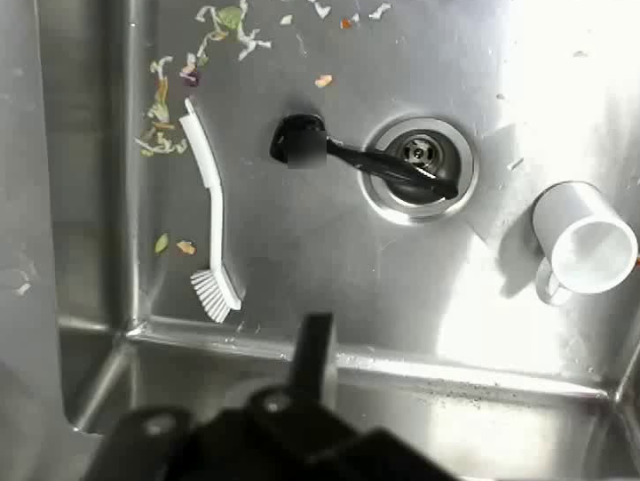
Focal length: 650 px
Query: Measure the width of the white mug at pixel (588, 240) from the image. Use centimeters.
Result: 9.3 centimeters.
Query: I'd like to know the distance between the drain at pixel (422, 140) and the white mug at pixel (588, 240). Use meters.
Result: 0.202 meters.
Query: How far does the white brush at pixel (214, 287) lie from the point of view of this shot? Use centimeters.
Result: 76.4 centimeters.
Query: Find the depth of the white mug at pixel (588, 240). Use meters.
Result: 0.674 meters.
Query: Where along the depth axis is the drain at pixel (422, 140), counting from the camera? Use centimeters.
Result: 68.8 centimeters.
